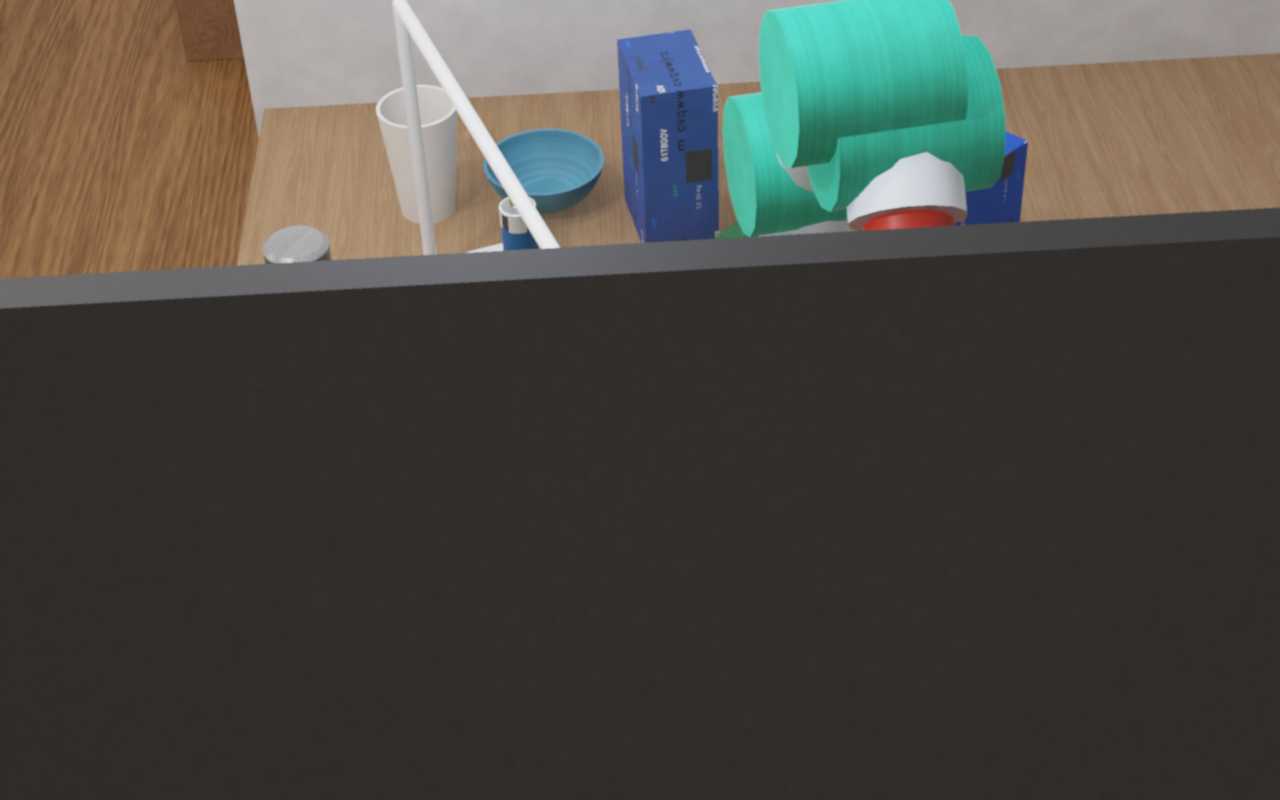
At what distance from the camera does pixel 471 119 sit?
148.9cm

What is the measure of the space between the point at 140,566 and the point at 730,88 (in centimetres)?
125.6

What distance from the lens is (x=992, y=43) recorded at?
2.038 m

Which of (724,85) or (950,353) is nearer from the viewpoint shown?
(950,353)

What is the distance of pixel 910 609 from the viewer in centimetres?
93.0

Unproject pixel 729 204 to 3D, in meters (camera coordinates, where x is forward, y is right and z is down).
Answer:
(1.889, 0.083, -0.181)

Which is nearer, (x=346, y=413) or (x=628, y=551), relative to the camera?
(x=346, y=413)

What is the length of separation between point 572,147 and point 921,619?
1.060 metres

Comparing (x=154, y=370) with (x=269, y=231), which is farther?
(x=269, y=231)

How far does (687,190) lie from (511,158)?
211 mm

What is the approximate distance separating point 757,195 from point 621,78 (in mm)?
316

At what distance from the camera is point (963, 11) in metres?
2.014

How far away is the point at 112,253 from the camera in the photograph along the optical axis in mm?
3439

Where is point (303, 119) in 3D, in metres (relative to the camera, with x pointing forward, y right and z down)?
(2.029, -0.334, -0.278)

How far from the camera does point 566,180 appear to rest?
6.302ft

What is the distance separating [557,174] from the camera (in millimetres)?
1926

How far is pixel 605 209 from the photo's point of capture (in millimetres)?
1890
